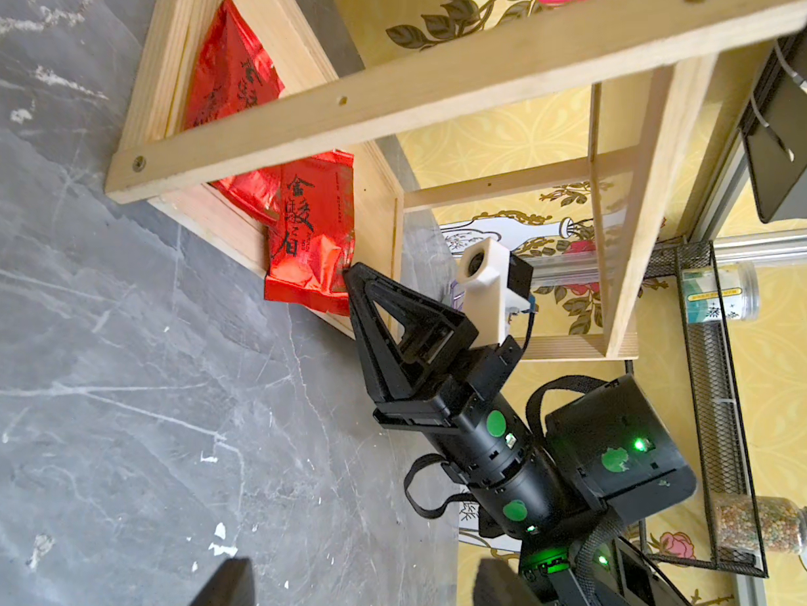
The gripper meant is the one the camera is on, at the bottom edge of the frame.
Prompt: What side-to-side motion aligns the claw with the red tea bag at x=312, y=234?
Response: left by 1 inch

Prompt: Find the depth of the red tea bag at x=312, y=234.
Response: 10 inches

